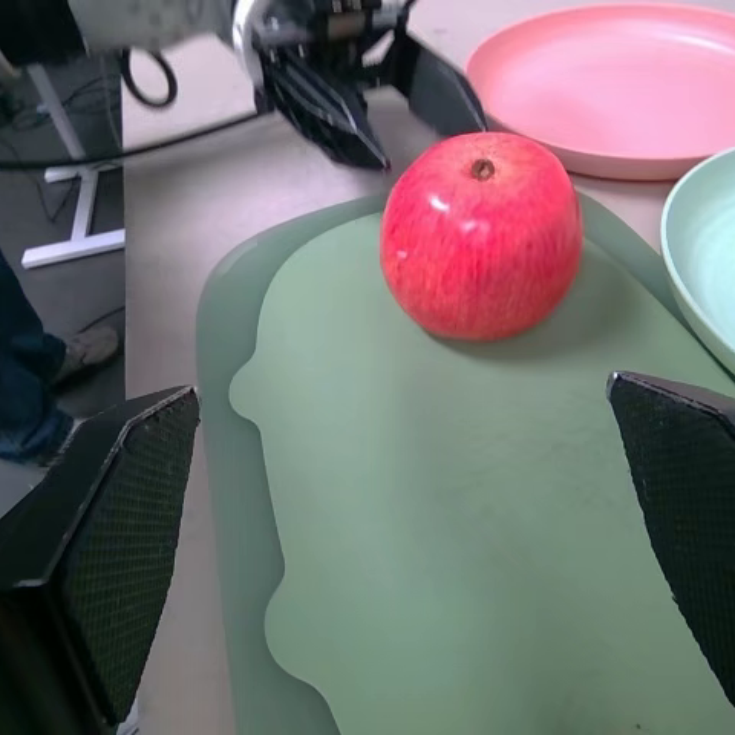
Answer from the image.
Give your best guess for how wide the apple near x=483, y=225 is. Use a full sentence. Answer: The apple near x=483, y=225 is approximately 2.9 inches in width.
